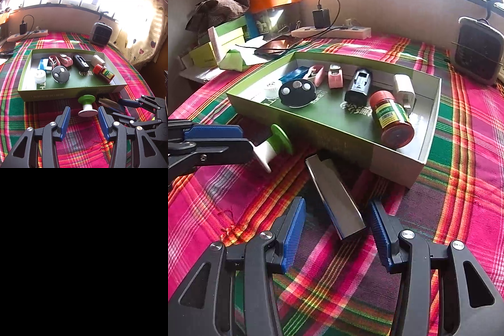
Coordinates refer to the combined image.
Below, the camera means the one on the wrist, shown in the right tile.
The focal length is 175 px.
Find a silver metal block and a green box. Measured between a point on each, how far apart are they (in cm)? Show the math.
Silver metal block: at (336, 194), depth ≈ 12.6 cm
Green box: at (342, 143), depth ≈ 13.5 cm
Gap across the image ≈ 3.8 cm
Depth gap = 13.5 - 12.6 = 0.9 cm
Total distance = sqrt(gap across the image^2 + depth gap^2) = sqrt(3.8^2 + 0.9^2) = 3.9 cm
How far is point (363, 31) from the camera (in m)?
0.383
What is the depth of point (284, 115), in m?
0.150
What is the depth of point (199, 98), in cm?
29.1
